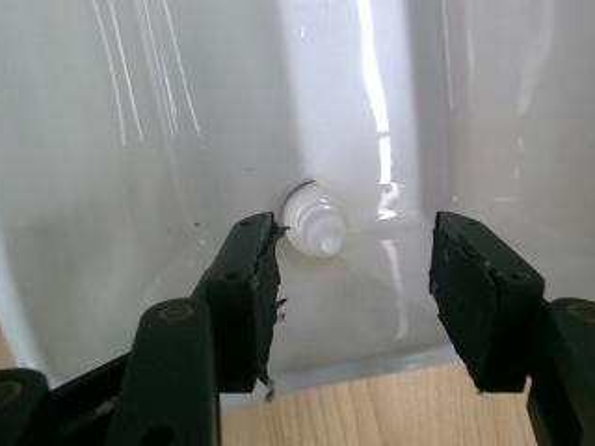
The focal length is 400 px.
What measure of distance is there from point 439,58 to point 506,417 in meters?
0.23

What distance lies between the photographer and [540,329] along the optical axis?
7.0cm

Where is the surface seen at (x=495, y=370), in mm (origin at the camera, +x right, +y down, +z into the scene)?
(38, 29, 75)

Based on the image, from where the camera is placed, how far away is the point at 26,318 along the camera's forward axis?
100 millimetres

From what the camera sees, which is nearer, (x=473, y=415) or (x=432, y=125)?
(x=432, y=125)

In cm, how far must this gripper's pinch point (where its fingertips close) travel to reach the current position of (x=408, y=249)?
10.5

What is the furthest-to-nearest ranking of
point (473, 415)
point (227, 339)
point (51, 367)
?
point (473, 415), point (51, 367), point (227, 339)

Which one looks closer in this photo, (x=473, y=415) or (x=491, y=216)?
(x=491, y=216)

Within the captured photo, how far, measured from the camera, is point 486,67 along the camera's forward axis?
0.20 metres

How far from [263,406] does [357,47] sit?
213 mm

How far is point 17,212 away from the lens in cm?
10.5

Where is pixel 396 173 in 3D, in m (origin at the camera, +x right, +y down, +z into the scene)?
(0.055, -0.027, 0.221)

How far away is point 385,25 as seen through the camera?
0.676ft

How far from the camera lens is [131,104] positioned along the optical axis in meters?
0.21

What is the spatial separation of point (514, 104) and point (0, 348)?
11.86 inches

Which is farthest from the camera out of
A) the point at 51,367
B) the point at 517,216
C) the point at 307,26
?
the point at 307,26

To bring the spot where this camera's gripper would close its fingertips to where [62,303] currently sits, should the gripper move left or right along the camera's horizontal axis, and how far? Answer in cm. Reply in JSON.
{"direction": "left", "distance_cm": 8.1}

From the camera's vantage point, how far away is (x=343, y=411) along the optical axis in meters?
0.25

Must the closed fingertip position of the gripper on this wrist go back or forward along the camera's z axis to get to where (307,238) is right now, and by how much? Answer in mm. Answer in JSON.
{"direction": "forward", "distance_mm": 82}

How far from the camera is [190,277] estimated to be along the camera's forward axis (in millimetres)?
209

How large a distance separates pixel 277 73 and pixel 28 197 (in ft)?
0.45

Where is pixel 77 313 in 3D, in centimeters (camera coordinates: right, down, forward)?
(-6.4, 2.6, 12.1)

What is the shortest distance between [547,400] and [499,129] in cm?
16.3

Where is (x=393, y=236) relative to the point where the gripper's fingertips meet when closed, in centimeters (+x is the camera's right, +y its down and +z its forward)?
(3.7, -0.1, 10.7)

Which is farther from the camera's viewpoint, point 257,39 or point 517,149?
point 257,39

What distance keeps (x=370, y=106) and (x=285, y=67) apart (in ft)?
0.16

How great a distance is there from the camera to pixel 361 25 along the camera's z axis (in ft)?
0.68
